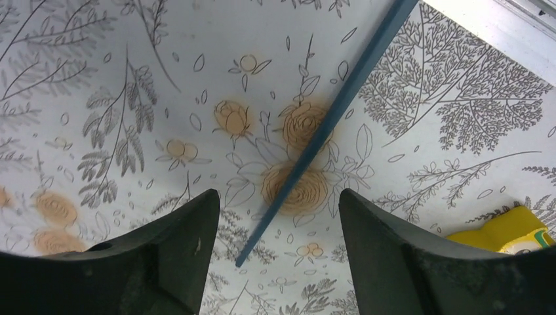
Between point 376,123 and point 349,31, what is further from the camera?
point 376,123

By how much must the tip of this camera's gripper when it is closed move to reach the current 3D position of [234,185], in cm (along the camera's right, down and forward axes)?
(-2.7, -0.4, 2.1)

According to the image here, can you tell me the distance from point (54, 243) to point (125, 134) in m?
0.122

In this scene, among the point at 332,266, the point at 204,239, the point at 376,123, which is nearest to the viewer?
the point at 204,239

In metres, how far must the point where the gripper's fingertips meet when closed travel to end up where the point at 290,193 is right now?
0.022

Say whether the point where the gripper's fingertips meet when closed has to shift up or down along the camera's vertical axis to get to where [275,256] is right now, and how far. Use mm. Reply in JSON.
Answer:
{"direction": "down", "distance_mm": 49}

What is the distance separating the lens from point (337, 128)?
5.82 inches

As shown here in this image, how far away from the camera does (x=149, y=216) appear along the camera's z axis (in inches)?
7.40

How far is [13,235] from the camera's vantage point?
0.206 meters

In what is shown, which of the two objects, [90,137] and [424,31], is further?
[90,137]

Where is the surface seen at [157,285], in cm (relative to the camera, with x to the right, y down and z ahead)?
(-3.3, 3.3, 7.6)

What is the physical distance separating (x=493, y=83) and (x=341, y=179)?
86 mm

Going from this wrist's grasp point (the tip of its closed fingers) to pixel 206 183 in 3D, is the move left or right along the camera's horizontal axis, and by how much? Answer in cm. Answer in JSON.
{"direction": "left", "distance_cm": 4.4}

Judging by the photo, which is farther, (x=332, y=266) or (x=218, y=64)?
(x=332, y=266)

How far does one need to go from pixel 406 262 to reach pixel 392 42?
9.6 centimetres

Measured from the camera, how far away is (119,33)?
0.130 meters

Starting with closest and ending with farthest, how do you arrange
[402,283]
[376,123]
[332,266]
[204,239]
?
[402,283] < [204,239] < [376,123] < [332,266]

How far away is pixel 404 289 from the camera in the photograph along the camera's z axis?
0.235ft

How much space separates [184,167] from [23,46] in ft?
0.311

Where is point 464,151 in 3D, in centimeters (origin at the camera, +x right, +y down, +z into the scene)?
(9.8, -0.5, 15.0)

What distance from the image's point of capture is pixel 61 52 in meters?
0.136

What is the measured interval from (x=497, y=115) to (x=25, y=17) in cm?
22.9

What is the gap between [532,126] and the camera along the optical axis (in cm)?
14.1

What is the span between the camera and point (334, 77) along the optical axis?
0.135 m

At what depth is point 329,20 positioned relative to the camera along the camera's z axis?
12.2 cm

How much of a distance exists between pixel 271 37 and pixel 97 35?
0.082m

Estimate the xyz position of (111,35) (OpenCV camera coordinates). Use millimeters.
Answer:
(-79, -58, 131)
